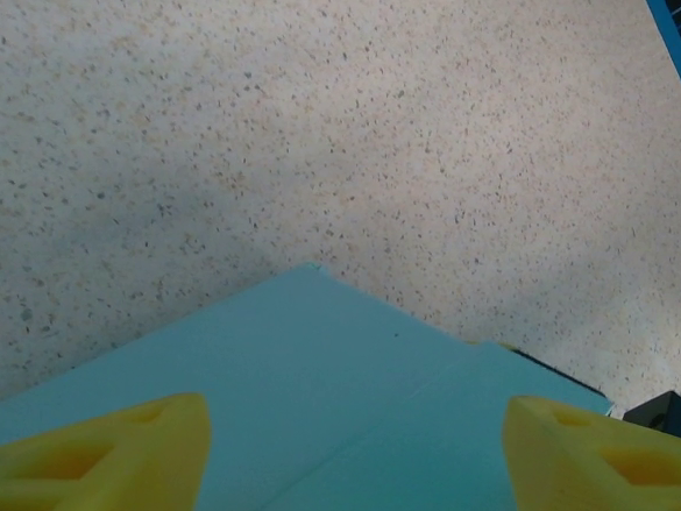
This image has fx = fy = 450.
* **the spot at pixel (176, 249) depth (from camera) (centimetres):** 23.2
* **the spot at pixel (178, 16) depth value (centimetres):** 25.8
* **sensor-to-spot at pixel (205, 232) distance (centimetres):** 24.0
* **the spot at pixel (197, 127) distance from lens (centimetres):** 24.9
